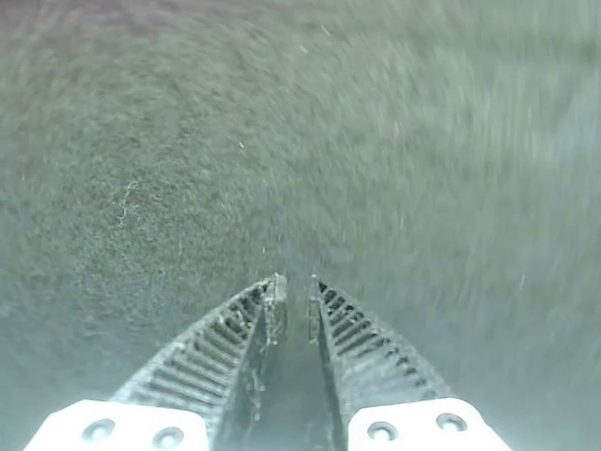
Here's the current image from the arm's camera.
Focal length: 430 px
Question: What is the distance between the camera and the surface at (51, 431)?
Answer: Its depth is about 7.3 cm.

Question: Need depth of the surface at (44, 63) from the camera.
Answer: 16.6 cm, roughly.

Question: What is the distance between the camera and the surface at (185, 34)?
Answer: Depth: 16.7 cm.

